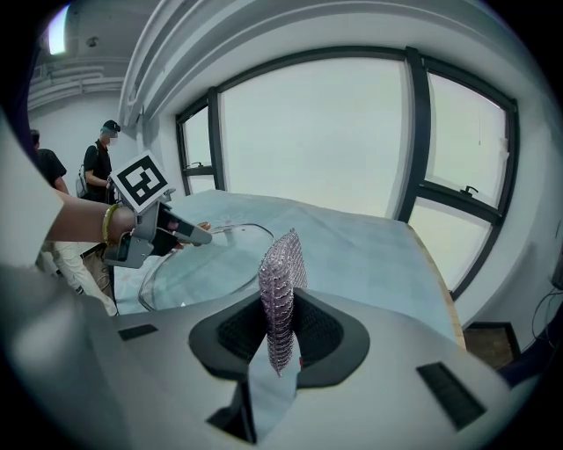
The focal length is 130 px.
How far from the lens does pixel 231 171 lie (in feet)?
4.394

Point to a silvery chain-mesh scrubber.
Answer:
[281,277]

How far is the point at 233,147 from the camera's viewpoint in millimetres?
1199

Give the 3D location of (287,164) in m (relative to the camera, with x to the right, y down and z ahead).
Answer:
(0.057, -0.464, 1.009)

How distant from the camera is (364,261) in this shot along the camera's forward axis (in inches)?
11.35

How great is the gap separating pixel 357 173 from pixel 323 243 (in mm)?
702

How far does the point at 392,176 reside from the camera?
0.674 meters

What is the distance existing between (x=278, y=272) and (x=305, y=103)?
44.15 inches

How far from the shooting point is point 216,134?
115.5 cm

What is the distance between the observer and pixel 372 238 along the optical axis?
14.80 inches

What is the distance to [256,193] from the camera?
1283 millimetres

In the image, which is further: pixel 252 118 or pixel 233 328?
pixel 252 118

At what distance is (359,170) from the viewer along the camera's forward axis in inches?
30.47

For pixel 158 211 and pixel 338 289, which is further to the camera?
pixel 338 289

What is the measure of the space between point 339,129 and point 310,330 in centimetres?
102.2

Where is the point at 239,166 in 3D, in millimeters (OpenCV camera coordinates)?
(-410, -571, 1257)

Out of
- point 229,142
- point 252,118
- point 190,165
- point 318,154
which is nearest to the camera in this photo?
point 318,154

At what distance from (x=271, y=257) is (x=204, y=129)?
1861mm
